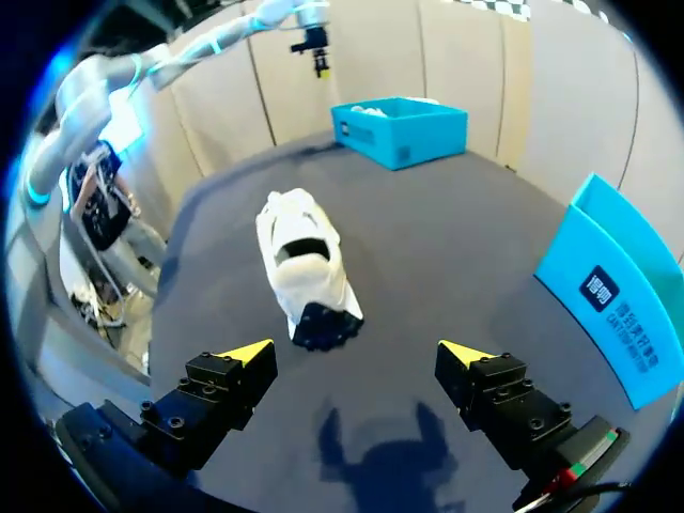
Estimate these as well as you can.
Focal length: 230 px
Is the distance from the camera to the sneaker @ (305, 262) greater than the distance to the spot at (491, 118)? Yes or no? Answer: No
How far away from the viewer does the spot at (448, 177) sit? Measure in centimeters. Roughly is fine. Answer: Depth: 49 cm.
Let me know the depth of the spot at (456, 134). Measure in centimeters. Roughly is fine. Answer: Depth: 54 cm.
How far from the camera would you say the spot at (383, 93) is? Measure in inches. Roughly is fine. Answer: Looks like 61 in.
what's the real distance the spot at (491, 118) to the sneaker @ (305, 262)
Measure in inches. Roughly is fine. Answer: Approximately 96 in.
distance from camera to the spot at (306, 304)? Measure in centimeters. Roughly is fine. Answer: Estimated at 20 cm.
